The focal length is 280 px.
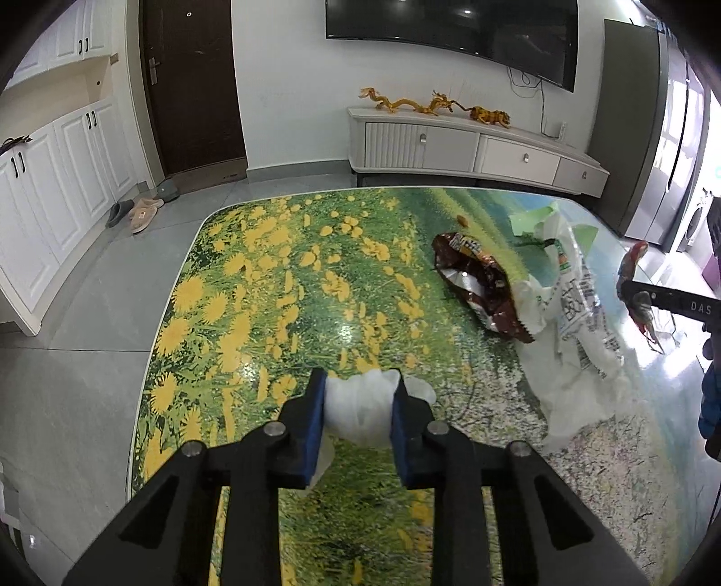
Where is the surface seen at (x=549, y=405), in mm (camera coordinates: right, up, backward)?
(124, -65, -137)

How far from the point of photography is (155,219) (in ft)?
4.199

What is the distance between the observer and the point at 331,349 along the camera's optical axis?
0.171 metres

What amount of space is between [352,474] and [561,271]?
17.1 centimetres

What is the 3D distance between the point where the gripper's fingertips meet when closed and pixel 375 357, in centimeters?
3.8

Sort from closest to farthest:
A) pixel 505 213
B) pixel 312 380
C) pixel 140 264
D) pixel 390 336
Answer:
1. pixel 312 380
2. pixel 390 336
3. pixel 505 213
4. pixel 140 264

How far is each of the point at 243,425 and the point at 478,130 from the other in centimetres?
150.2

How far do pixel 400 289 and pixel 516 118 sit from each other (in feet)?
6.043

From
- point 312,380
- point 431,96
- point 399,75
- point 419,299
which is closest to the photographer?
point 312,380

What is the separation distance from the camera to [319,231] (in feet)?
0.845

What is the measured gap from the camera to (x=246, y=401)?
0.145m

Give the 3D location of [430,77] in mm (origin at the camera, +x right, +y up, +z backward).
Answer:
(400, 1226, -1084)

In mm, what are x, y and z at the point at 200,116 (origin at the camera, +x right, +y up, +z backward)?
(-1212, 1454, -1530)

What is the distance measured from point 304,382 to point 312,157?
5.144 ft

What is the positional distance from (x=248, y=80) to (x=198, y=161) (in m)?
1.078

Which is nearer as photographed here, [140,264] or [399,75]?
[140,264]

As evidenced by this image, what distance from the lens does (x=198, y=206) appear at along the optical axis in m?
1.331

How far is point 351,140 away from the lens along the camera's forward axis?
1.198 m

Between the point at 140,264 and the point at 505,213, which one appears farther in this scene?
the point at 140,264

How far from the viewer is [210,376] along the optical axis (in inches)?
6.12

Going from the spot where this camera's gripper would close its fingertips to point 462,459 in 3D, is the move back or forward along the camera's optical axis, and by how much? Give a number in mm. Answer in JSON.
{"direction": "back", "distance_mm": 68}

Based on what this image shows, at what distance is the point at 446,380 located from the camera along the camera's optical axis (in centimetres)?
15.5

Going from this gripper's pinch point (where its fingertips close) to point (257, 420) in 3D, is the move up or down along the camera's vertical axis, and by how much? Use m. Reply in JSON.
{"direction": "down", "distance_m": 0.030}

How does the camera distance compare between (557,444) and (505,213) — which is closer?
(557,444)

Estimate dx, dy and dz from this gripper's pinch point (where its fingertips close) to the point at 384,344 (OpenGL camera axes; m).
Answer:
(0.018, 0.009, -0.043)

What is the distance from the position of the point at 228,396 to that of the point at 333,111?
1537mm

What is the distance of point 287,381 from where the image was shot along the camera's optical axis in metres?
0.156
